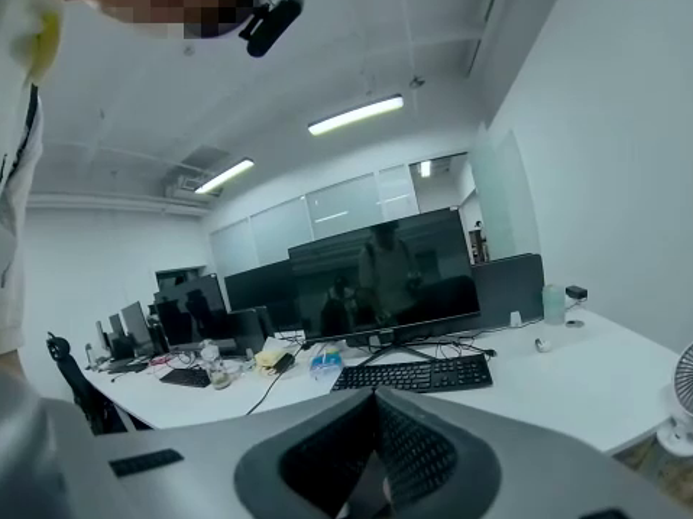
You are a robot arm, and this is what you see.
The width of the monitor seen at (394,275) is 34.7 centimetres.
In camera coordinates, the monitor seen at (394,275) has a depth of 69.6 centimetres.
